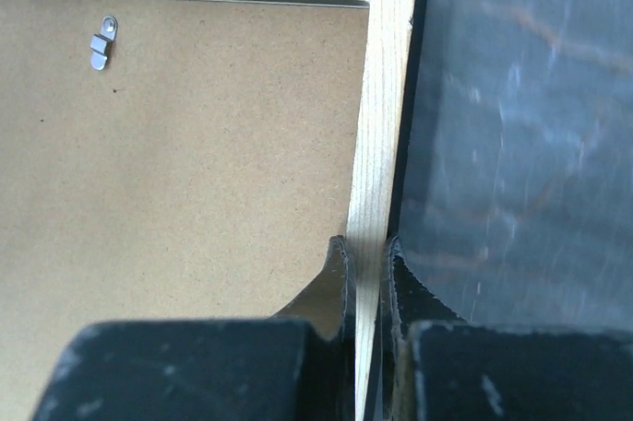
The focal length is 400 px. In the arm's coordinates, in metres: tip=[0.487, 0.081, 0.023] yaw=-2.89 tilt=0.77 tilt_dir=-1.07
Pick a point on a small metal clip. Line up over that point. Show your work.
Small metal clip: pixel (104, 39)
Spot straight below the gripper: (377, 239)
Error right in the image ~ -0.124 m
Error up in the image ~ 0.084 m
Image right, in the arm's axes = (cos(yaw), sin(yaw)) = (cos(-2.89), sin(-2.89)) = (-0.969, -0.249)
Image up, in the arm's axes = (-sin(yaw), cos(yaw)) = (0.249, -0.969)
Move = error right * image right + error up * image up = -0.124 * (-0.969, -0.249) + 0.084 * (0.249, -0.969) = (0.141, -0.051) m
Goal = tip + move = (0.487, 0.081) + (0.141, -0.051) = (0.628, 0.030) m
Distance to move = sqrt(0.141**2 + (-0.051)**2) = 0.150 m
Already lined up (within 0.02 m)? 0.150 >= 0.02, so no
